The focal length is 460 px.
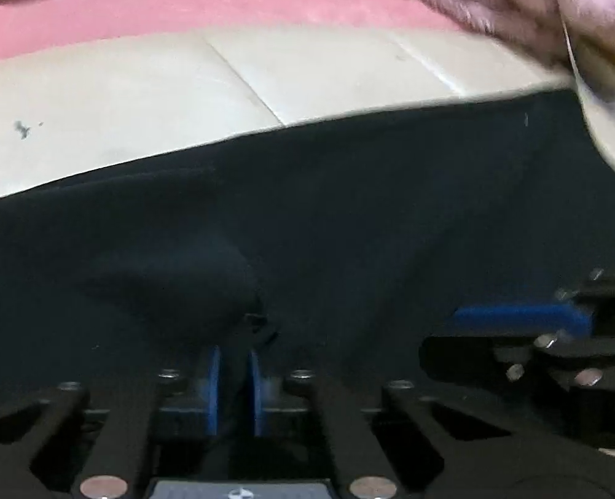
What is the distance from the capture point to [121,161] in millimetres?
226

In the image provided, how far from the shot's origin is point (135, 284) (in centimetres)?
16.3

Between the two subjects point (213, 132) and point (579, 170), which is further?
point (579, 170)

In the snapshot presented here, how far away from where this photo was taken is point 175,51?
304 millimetres

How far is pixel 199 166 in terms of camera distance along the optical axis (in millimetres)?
217

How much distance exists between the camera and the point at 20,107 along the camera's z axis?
22.9cm

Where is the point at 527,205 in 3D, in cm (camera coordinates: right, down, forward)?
(15.4, -3.0, 29.1)

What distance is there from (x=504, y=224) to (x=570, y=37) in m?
0.546

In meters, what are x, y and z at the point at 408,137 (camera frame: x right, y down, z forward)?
(0.067, -0.072, 0.286)

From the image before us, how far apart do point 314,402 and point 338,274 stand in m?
0.112

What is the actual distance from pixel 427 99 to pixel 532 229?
0.147 m

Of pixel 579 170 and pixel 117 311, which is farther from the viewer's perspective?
pixel 579 170

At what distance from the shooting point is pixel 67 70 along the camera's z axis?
0.260 m

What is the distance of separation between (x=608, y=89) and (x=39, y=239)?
2.628 feet

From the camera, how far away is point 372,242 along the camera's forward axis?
0.731 ft

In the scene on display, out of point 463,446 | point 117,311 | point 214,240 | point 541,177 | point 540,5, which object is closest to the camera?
point 463,446

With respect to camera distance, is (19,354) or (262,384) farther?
(19,354)

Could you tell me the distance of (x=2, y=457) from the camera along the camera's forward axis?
0.180 ft

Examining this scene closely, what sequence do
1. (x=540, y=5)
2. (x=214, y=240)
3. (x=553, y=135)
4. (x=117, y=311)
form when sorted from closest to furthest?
(x=117, y=311)
(x=214, y=240)
(x=553, y=135)
(x=540, y=5)

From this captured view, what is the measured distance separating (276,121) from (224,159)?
0.222 ft

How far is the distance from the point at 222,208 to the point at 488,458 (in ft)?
0.539

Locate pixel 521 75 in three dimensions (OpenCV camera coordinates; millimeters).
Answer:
(270, -209, 491)

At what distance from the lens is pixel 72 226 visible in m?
0.167
